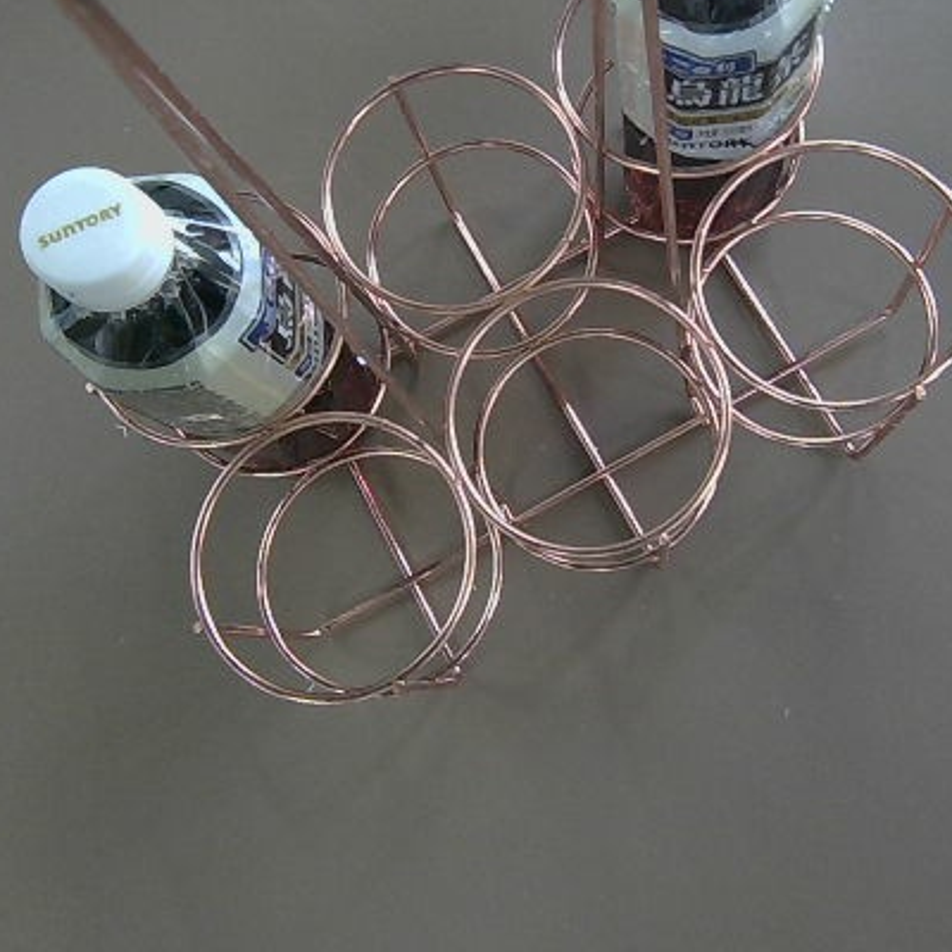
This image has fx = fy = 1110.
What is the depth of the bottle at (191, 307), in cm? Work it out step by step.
Actual size ≈ 5.4 cm
Edges: (100, 387), (260, 248)
Apparent size = √((260 - 100)² + (387 - 248)²) = 212 px
Depth = focal length × actual size / apparent size = 1110 × 5.4 / 212 = 28.3 cm
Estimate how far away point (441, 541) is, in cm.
44.3
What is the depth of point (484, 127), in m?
0.487
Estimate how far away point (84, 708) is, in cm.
44.2
